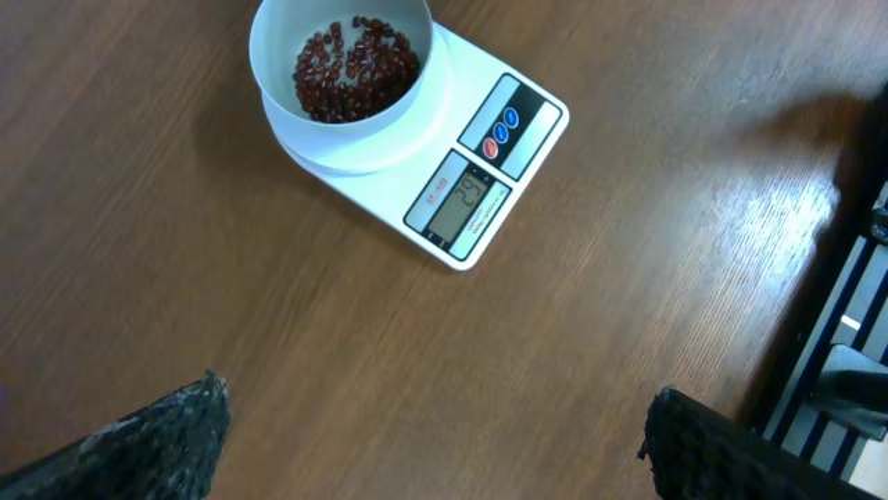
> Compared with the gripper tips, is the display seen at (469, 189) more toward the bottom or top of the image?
Top.
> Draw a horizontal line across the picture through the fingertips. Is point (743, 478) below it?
Yes.
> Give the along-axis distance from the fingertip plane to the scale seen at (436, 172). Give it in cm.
25.6 cm.
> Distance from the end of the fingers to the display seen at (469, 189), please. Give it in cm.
25.4 cm.
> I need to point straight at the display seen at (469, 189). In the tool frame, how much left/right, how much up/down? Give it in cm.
Right 1.8 cm, down 3.5 cm.
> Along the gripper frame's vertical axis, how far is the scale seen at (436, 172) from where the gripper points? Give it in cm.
Down 2.3 cm.
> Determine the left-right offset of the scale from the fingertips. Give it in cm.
Left 0.6 cm.
